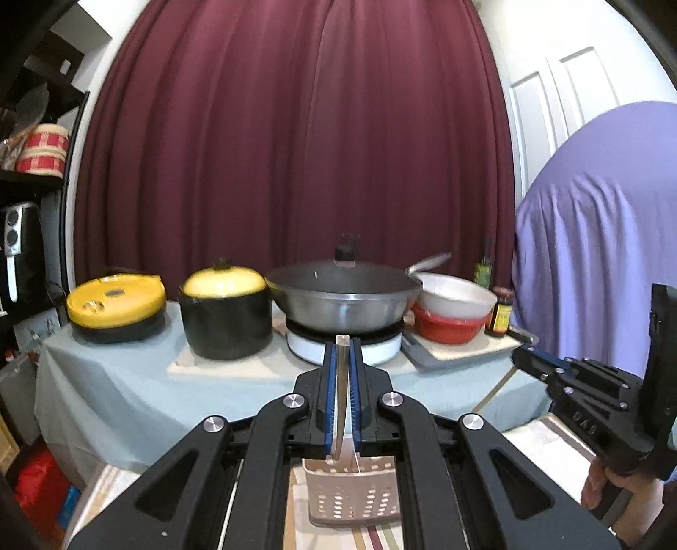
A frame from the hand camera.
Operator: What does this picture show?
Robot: It shows a black gripper in front of a cloth-covered surface holding cookware, with a dark red curtain behind it.
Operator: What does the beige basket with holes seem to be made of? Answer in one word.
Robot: Plastic
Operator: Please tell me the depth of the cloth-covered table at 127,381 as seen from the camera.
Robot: Approximately 13.4 inches
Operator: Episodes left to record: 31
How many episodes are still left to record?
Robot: 31 episodes
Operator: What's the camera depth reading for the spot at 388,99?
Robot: Approximately 30.6 inches
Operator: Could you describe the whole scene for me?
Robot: Pots and pans, some with yellow lids, sit with bowls and bottles on a surface covered in light blue cloth, in front of a dark red curtain. A black gripper reaches in from the bottom, near a beige basket with holes on a striped cloth. Another black device is held by a hand on the right, and dark shelves stand on the left.
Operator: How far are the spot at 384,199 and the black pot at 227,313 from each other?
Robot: Approximately 25.8 inches
